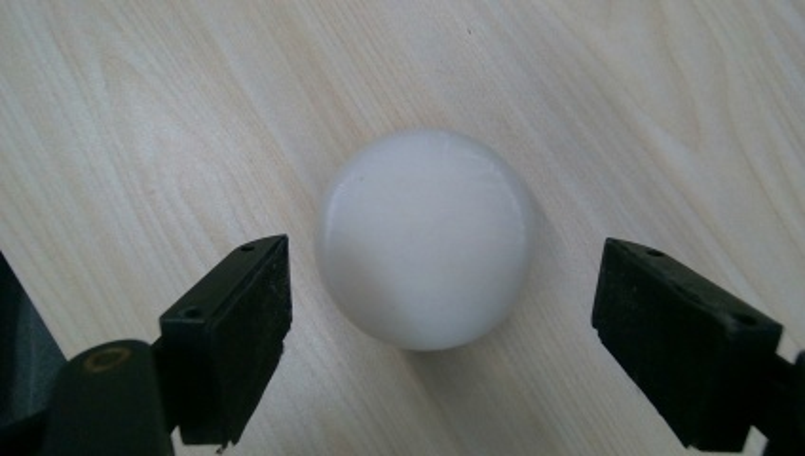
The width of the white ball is 6.0 cm.
